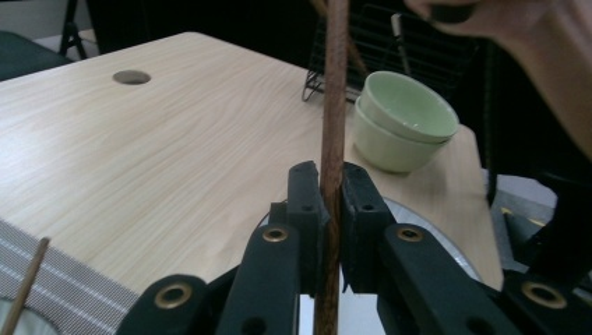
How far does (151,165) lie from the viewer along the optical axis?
30.7 centimetres

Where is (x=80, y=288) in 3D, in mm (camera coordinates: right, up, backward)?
(-145, -82, -202)

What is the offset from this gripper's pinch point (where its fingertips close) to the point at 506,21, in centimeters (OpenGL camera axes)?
(12.2, 9.8, -7.6)

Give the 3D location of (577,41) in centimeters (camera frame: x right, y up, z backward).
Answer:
(18.4, 8.2, -19.6)

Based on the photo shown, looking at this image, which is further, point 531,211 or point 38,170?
point 531,211

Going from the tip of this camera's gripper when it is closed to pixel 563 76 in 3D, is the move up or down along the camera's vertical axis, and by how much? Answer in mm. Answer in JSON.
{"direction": "up", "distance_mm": 72}

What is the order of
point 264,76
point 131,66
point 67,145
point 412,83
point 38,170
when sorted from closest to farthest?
point 38,170 < point 67,145 < point 412,83 < point 131,66 < point 264,76

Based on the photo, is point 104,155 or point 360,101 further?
point 360,101

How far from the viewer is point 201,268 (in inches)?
9.09

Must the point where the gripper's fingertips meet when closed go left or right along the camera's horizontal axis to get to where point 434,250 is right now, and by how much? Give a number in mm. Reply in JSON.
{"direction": "right", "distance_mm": 19}

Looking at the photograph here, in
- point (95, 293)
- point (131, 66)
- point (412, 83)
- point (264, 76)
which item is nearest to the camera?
point (95, 293)

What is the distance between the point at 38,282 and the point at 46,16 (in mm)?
1660

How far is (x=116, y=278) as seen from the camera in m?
0.212

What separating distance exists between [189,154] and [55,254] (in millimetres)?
150

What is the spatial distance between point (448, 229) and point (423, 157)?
0.084m

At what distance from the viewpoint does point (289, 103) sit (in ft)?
1.553

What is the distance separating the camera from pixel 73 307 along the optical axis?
0.192 m

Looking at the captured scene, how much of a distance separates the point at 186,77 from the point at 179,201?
267 mm

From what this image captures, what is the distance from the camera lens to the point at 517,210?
4.746ft

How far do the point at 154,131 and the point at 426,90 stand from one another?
345 mm

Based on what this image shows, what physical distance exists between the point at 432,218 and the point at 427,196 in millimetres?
38

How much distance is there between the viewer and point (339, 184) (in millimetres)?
93

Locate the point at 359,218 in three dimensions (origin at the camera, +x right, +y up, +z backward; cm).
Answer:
(1.6, -1.3, -7.6)

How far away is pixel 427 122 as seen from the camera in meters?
0.389

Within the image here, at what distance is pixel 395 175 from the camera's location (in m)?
0.383

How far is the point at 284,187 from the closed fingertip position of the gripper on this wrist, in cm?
21.1

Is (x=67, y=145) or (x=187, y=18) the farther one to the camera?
(x=187, y=18)
